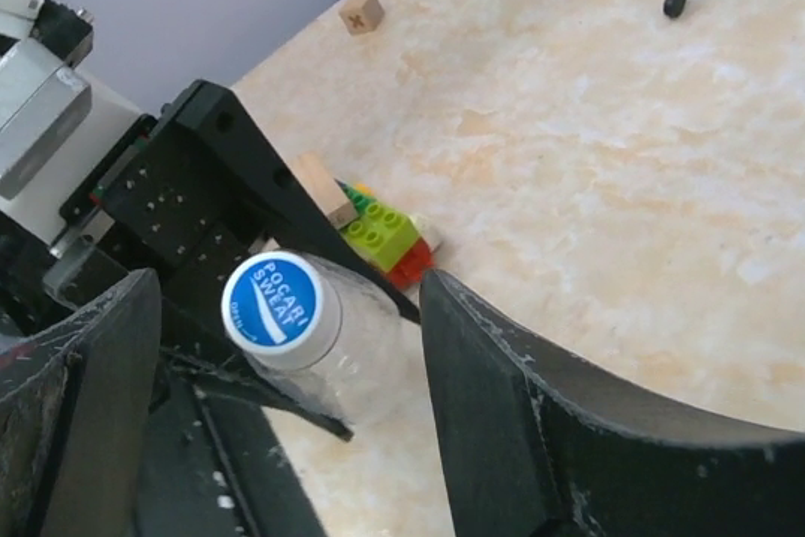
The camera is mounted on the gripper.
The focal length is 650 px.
- Are the gripper and the white cap aligned to within 40 millimetres?
[A] No
[B] Yes
- B
- Along the approach axis, how far is the white cap ahead of the jaws?
[A] 11 millimetres
[B] 24 millimetres
- A
